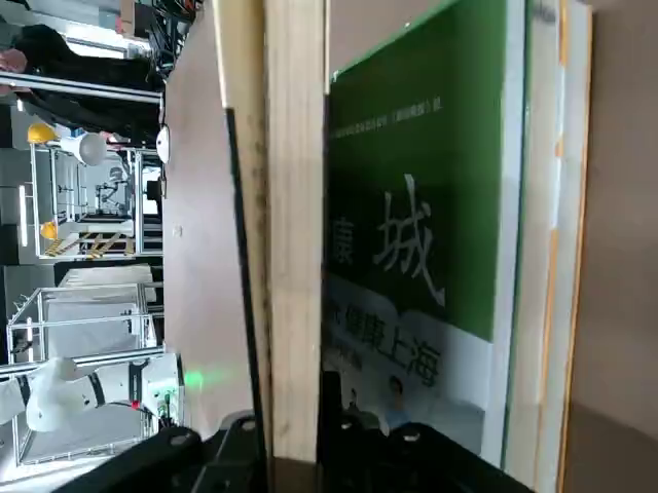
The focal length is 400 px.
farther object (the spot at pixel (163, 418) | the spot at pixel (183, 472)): The spot at pixel (163, 418)
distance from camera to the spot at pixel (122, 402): 119.4 centimeters
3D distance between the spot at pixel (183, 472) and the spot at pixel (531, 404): 11.5 centimeters
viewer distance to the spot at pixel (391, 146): 17.2 centimeters
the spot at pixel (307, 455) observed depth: 9.1 centimeters
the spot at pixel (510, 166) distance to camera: 12.1 centimeters
